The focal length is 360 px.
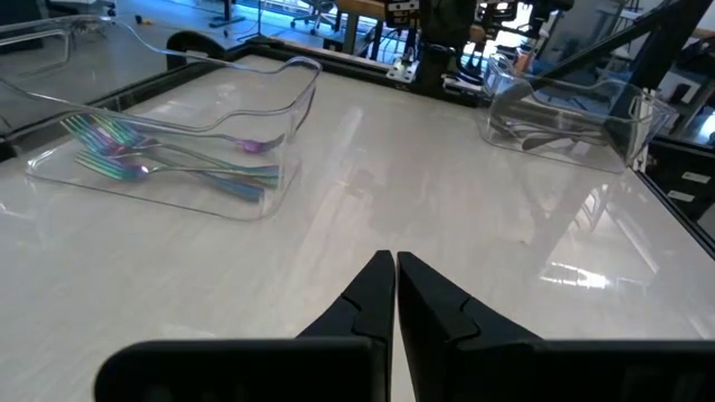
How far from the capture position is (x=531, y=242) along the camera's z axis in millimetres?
410

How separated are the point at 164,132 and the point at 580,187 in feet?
1.965

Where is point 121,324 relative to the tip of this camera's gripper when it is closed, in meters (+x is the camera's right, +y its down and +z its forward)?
(-0.167, 0.059, 0.125)

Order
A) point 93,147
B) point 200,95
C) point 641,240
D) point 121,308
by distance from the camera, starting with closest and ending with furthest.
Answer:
point 121,308, point 93,147, point 641,240, point 200,95

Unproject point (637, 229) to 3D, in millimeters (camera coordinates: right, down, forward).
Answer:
(375, 33, 485)

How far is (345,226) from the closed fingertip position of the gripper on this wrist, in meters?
0.263

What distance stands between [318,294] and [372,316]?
0.758 ft

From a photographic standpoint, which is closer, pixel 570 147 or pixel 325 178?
pixel 325 178

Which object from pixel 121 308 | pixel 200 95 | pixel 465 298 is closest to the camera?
pixel 465 298

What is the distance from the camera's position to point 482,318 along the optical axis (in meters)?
0.065

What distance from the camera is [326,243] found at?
343mm

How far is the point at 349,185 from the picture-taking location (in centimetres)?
43.9

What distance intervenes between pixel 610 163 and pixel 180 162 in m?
0.705

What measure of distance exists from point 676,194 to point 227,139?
37.01 inches

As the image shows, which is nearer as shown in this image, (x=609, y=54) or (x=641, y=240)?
(x=641, y=240)

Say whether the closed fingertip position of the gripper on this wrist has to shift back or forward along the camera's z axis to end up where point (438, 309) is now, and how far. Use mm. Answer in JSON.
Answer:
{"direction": "back", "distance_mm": 40}

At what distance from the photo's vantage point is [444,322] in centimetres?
6.4

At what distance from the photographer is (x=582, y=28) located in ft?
9.314

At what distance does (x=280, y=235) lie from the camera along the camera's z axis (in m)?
0.340

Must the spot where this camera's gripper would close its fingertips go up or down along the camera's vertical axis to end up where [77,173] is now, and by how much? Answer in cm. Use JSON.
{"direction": "up", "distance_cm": 5.0}

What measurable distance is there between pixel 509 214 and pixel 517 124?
30.3 centimetres

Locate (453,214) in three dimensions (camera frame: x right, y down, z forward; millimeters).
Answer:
(109, 12, 428)

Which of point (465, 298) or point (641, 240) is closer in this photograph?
point (465, 298)

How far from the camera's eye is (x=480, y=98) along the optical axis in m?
0.730

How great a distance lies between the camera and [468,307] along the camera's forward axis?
2.74 inches

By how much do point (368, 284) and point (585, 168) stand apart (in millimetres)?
660

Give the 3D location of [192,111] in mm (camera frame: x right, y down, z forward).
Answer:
(-239, -134, 513)
